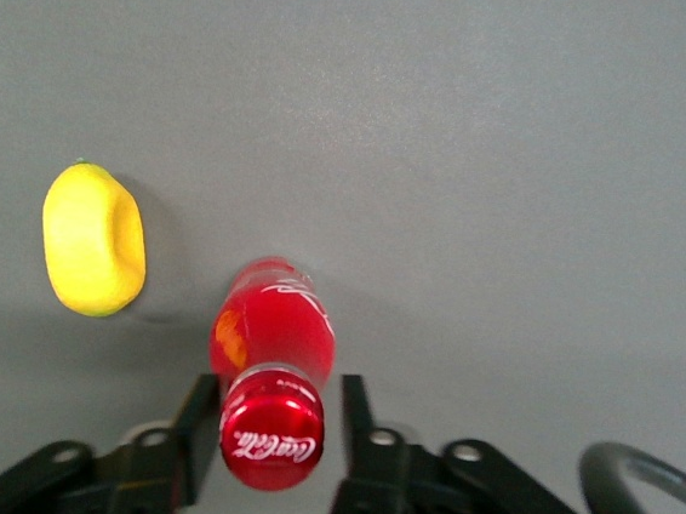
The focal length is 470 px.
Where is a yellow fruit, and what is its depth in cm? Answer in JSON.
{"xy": [95, 239], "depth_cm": 22.9}
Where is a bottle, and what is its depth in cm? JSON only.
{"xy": [273, 333], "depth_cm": 14.6}
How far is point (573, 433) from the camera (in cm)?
31.8
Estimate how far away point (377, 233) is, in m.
0.294
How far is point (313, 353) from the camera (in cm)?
14.6
